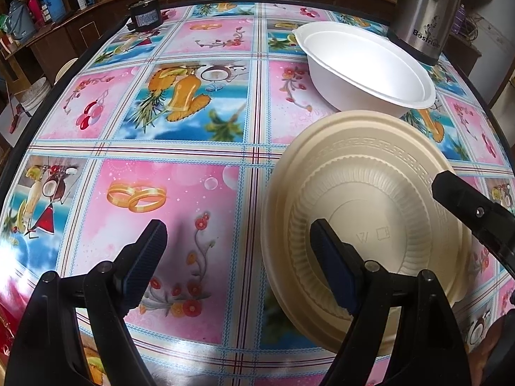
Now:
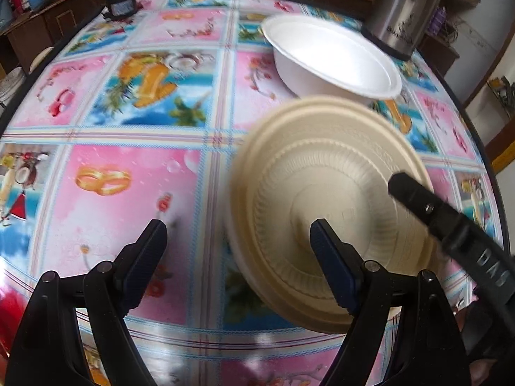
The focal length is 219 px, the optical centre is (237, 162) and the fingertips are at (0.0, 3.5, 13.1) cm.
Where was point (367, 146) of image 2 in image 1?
[402, 160]
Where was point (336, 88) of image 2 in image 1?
[373, 98]
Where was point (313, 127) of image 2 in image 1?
[352, 142]
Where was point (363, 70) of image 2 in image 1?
[397, 78]
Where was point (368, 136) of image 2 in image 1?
[403, 150]
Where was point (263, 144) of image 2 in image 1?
[303, 159]
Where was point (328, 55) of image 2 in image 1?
[361, 63]
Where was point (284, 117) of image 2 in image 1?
[325, 131]
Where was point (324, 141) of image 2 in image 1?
[361, 156]
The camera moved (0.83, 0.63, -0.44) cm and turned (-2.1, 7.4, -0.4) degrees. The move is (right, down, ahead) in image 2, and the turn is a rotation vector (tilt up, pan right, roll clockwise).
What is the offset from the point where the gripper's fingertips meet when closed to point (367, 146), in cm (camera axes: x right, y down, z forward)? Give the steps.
In image 1: (402, 160)
Lens distortion: too large to triangulate
Estimated depth ≈ 14.4 cm
Right of the camera ≈ 9.8 cm
Down from the camera ≈ -1.2 cm
From the fingertips = (right, down, depth) − fingertips = (9.8, -1.2, 14.4) − (0.0, 3.5, 13.1) = (9.8, -4.7, 1.3) cm
Would the fingertips close on that exact spot? no
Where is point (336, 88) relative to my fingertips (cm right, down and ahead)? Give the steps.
In image 1: (373, 98)
Lens distortion: too large to triangulate
Estimated depth ≈ 15.1 cm
Right of the camera ≈ 7.7 cm
Down from the camera ≈ -5.8 cm
From the fingertips = (right, down, depth) − fingertips = (7.7, -5.8, 15.1) − (0.0, 3.5, 13.1) = (7.7, -9.3, 2.0) cm
Would the fingertips close on that exact spot? no
